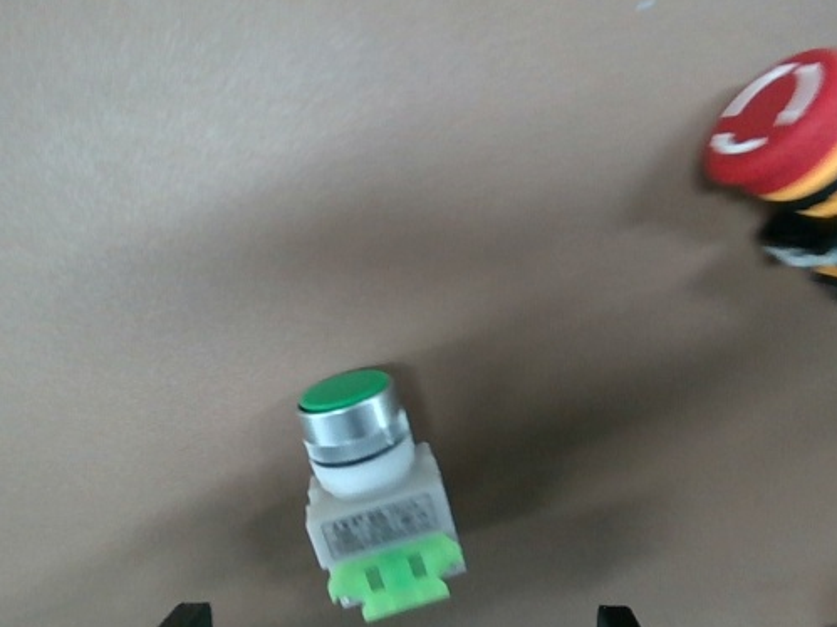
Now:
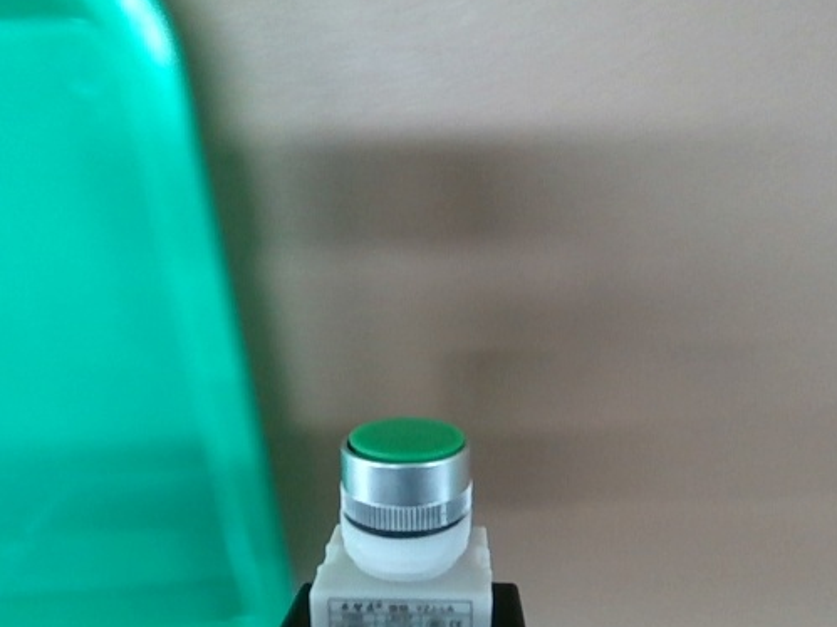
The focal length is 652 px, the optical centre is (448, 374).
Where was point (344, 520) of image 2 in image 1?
moved
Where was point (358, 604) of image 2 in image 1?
moved
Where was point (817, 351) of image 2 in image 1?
[296, 400]
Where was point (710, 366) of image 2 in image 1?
[183, 465]
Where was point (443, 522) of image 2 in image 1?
moved
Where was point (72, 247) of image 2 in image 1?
out of view
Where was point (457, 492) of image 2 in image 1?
moved
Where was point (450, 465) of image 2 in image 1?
moved
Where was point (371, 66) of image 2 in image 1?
out of view
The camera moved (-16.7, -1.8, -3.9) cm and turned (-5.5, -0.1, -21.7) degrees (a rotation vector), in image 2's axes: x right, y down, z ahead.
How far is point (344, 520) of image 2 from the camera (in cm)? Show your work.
Match in image 1: it moved, so can't triangulate
Depth by eye ~ 14.1 cm
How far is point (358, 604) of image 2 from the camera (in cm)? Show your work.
Match in image 1: it moved, so can't triangulate
Depth by eye ~ 13.0 cm
